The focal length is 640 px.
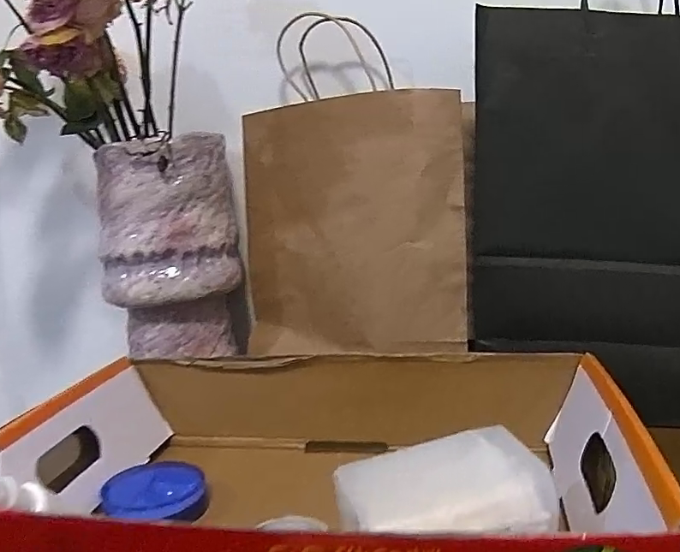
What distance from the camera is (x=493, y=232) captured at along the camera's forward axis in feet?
1.52

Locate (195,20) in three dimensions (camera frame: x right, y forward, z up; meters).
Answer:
(-0.152, 0.621, 0.273)

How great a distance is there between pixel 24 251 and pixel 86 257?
0.10 m

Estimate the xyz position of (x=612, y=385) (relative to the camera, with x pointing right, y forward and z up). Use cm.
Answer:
(14.8, 32.0, -5.5)

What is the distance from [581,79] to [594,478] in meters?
0.30

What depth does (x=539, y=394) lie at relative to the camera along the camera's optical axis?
0.40 metres

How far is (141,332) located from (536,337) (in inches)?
13.45

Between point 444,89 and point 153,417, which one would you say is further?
point 444,89

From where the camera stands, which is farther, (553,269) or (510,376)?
(553,269)

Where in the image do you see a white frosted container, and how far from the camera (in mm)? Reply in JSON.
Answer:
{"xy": [447, 481], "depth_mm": 246}

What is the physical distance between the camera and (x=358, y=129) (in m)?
0.54

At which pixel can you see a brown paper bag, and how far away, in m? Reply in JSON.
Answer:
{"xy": [354, 224], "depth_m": 0.537}

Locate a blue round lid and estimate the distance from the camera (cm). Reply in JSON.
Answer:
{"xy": [157, 489], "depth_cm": 34.9}

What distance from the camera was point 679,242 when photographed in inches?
16.65

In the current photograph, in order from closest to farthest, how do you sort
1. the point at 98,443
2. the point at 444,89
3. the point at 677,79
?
the point at 98,443 < the point at 677,79 < the point at 444,89

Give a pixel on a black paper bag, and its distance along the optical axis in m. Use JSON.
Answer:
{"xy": [633, 209], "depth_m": 0.433}

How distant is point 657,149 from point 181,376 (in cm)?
38.4

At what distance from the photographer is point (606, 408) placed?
31.0 centimetres

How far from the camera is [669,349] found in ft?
1.41

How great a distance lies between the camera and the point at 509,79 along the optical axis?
452 millimetres

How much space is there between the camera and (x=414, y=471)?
0.841 ft
